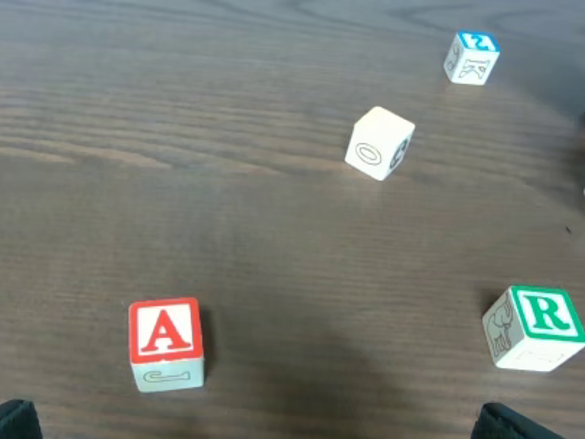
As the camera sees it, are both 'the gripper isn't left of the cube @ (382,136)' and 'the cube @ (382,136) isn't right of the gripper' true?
no

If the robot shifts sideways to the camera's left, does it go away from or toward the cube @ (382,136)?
away from

